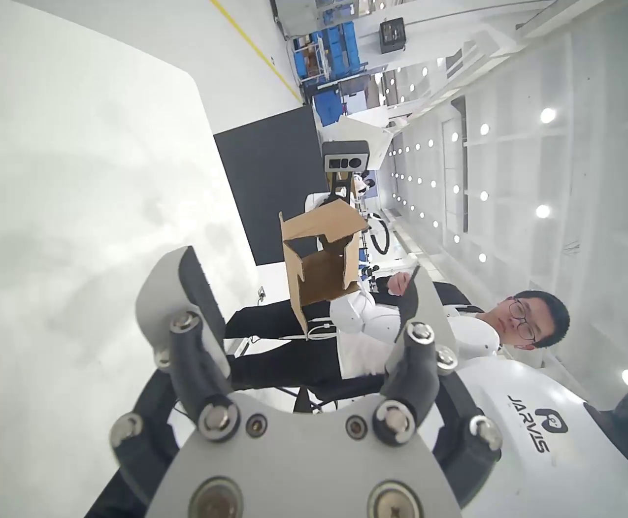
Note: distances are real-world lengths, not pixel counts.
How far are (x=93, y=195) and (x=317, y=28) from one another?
21.280 feet

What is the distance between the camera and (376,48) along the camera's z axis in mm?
5313

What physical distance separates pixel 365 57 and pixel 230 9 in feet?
13.839

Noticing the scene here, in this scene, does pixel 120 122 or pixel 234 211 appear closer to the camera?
pixel 120 122

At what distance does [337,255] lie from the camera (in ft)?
1.027

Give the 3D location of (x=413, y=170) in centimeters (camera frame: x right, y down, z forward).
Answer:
(316.5, -282.6, 756.6)

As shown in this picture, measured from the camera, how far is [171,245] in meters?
0.440

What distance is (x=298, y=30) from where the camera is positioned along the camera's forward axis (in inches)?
181.97

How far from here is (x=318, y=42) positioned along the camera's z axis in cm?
517.0

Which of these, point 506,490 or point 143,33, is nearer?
point 506,490

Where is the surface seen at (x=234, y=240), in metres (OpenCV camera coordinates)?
(-0.225, -0.052, 0.659)

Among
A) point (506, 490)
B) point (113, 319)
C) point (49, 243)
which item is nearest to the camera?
point (506, 490)

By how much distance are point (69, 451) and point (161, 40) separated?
2.041 meters

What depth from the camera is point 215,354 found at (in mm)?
77

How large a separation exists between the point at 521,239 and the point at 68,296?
6242mm

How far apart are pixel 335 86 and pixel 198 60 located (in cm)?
502.0

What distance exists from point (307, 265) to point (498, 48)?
6702 millimetres

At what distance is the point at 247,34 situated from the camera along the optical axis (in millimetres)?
2748

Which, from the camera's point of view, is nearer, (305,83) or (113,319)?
(113,319)

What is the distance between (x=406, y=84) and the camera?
6521 millimetres

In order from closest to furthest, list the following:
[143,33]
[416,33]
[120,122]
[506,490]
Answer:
[506,490]
[120,122]
[143,33]
[416,33]

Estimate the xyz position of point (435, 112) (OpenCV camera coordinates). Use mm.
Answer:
(3418, -4116, 6543)

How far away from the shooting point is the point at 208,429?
0.054 m
